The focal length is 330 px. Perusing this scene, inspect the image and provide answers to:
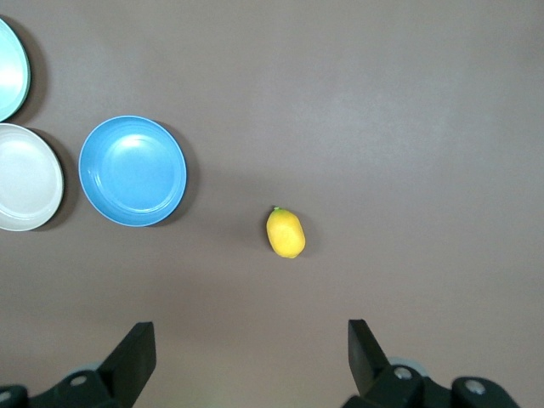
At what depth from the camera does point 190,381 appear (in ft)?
2.210

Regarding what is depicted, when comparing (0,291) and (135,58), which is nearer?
(135,58)

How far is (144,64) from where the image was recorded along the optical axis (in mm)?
574

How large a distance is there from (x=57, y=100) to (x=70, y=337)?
47.3 cm

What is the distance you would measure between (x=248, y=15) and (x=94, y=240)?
1.642 feet

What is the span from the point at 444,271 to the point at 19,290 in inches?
32.94

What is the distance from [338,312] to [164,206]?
381 millimetres

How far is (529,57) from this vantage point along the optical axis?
1.733ft

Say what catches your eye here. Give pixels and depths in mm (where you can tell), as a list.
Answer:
- mint plate (9,69)
- blue plate (133,170): 598 mm
- beige plate (25,178): 613 mm

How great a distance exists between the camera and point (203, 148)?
23.28 inches

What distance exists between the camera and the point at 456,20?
0.527 metres

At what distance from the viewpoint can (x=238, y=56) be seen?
1.840 ft

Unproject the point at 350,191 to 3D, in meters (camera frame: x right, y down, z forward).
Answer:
(0.136, -0.024, 0.586)

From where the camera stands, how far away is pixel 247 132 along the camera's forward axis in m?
0.581

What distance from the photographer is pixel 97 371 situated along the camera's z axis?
0.115 metres

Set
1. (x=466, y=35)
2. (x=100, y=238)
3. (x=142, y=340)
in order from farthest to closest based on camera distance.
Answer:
(x=100, y=238) → (x=466, y=35) → (x=142, y=340)

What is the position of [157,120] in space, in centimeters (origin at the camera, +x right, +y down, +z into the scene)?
(-20.9, -15.3, 58.8)

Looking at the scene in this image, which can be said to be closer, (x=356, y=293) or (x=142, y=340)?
(x=142, y=340)
